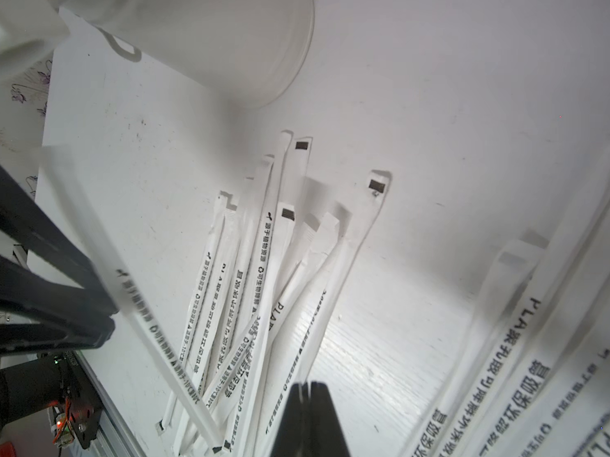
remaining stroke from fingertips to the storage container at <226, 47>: 0.11 m.
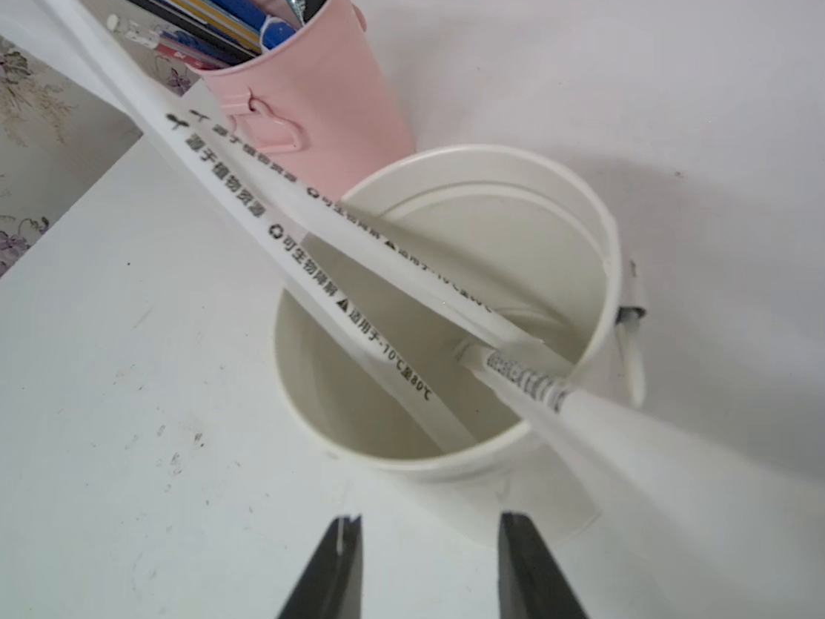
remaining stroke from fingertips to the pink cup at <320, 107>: 0.21 m.
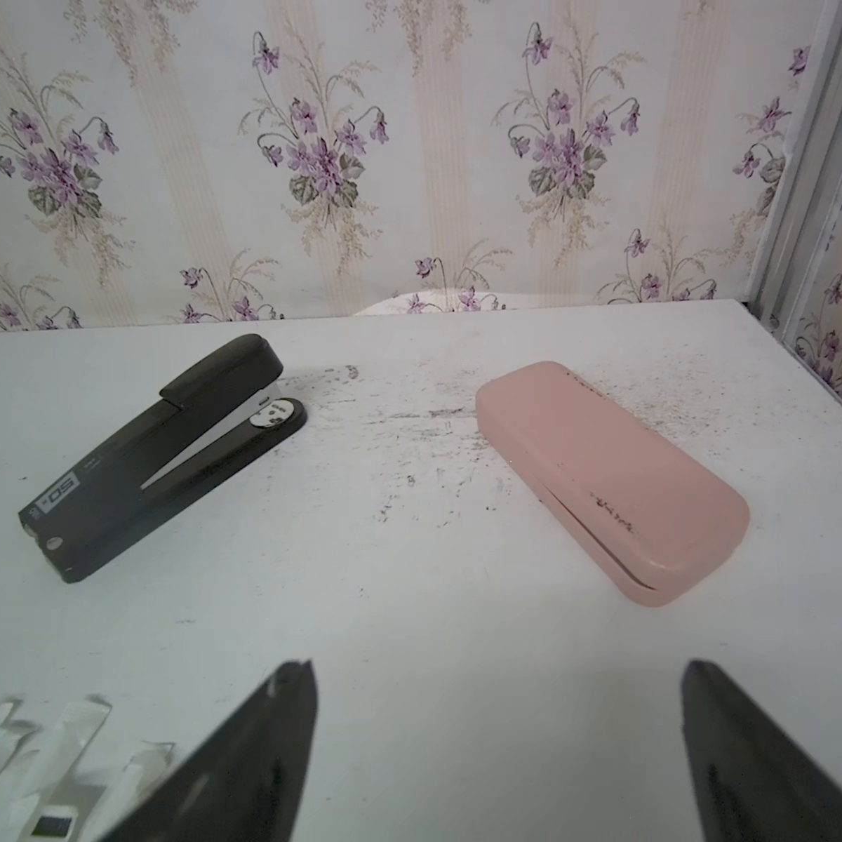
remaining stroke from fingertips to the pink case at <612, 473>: 0.14 m.
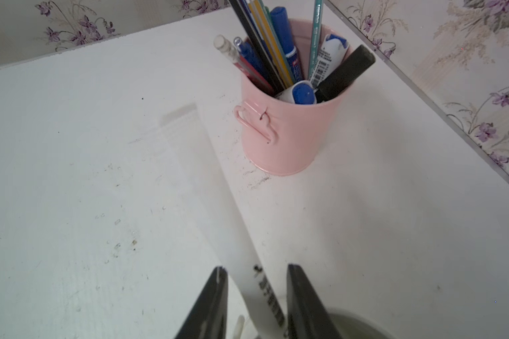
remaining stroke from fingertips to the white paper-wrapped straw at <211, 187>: 0.14 m.
